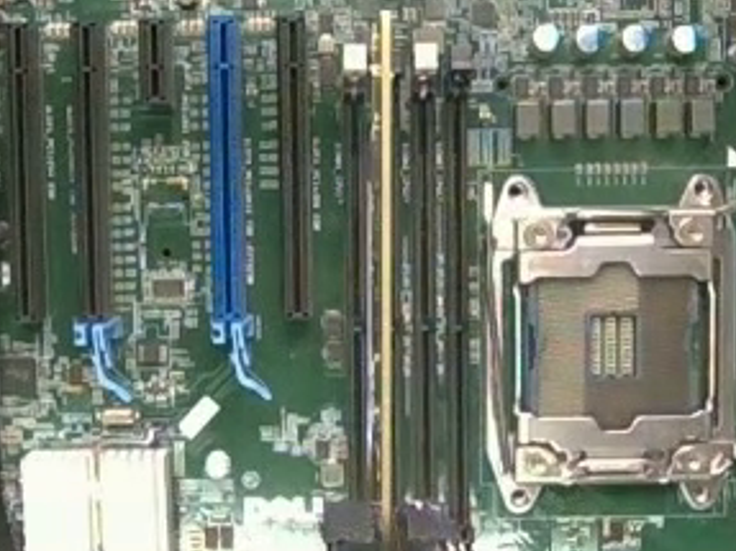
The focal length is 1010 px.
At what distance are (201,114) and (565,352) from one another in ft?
0.434

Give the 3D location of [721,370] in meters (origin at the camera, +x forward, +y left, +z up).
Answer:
(0.316, -0.108, -0.029)

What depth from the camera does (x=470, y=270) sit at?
0.310 metres

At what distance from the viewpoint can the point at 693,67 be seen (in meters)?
0.308

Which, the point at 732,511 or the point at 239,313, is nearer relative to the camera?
the point at 239,313

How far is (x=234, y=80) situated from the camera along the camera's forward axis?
0.296 m

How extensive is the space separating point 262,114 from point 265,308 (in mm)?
60

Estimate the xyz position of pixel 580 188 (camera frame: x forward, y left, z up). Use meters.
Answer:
(0.310, -0.064, 0.027)

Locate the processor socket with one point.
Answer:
(614,344)

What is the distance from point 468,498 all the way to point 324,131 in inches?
4.77

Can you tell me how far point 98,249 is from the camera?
29.8 cm

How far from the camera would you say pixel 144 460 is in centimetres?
30.7

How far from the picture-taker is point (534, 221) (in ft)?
1.000

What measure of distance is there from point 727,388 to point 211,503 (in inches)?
6.39

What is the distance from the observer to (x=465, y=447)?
1.033 ft

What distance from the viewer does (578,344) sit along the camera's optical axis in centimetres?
31.2

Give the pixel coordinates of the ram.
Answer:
(383,242)
